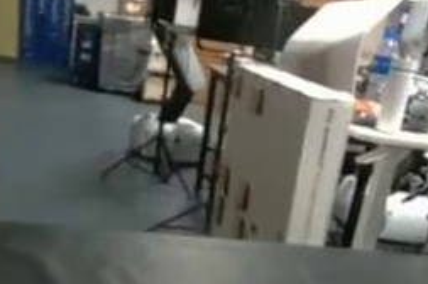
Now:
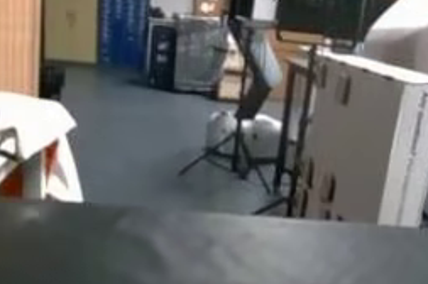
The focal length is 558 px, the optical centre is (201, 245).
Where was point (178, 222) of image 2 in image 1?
[72, 240]
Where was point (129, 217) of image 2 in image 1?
[21, 236]
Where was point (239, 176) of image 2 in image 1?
[160, 180]
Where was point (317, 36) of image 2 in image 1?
[235, 45]
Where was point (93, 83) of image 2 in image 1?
[14, 79]
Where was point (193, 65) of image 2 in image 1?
[118, 64]
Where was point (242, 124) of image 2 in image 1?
[164, 127]
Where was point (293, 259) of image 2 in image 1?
[184, 279]
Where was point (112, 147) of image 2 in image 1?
[30, 147]
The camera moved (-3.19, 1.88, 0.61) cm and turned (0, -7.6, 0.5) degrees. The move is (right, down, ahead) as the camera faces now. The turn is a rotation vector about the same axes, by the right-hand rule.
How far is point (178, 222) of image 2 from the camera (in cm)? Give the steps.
Same point in image 1: (72, 240)
Lens distortion: small
Without the rotation = (72, 240) rotated by (0, 7.6, -0.5) degrees = (148, 241)
Disparity in x = 148 − 178 = -30 px
Pixels from centre = 148 − 201 = -53 px
Depth = (focal length × move right − pixels from centre × move ahead) / disparity = (558 × (-3.19) − (-53) × 0.61) / (-30) = (-1780.02 − (-32.33)) / (-30) = -1747.69 / (-30) = 58.3 cm
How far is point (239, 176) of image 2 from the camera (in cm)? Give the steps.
Same point in image 1: (160, 180)
Lens distortion: small
Without the rotation = (160, 180) rotated by (0, 7.6, -0.5) degrees = (234, 180)
Disparity in x = 234 − 239 = -5 px, too small to triangulate
Depth by eye ≈ 344.2 cm
